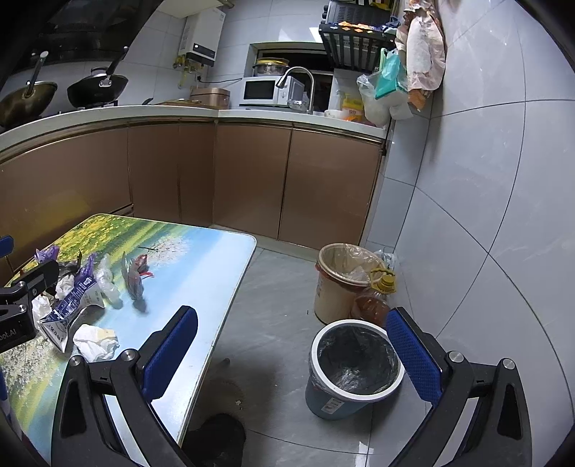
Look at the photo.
In camera coordinates, the table located at (201, 259) has a depth of 40.7 cm.
The distance between the lens and the beige lined bin located at (343, 280) is 72.7 cm.
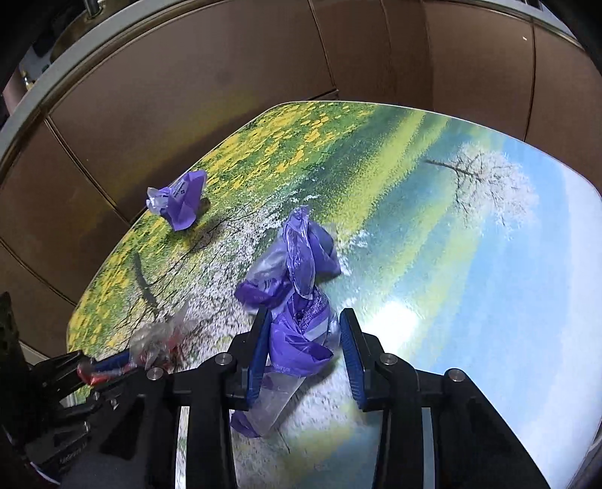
In camera coordinates, the point at (429, 134) has a depth of 21.1 cm.
The distance between the lens and the long purple wrapper located at (301, 324) is 10.4 cm.
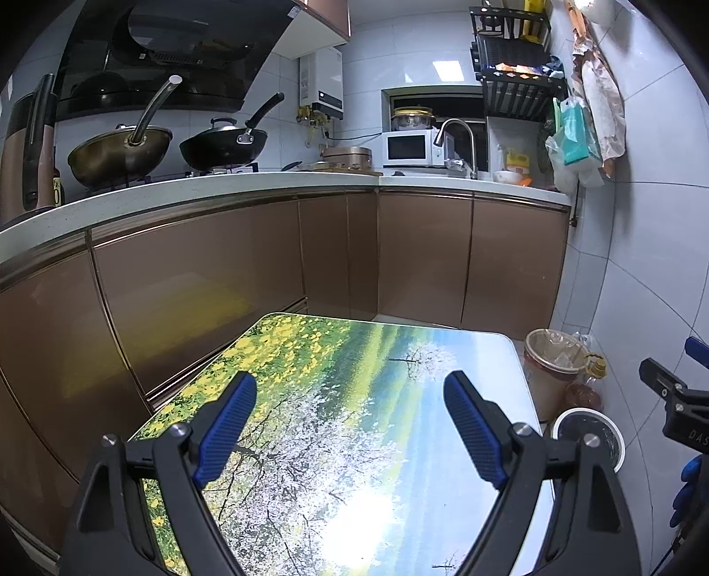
In camera coordinates, the landscape-print table located at (336, 398) has a depth of 39.8 cm.
The distance between the lens and the point at (166, 495) is 4.3 cm.
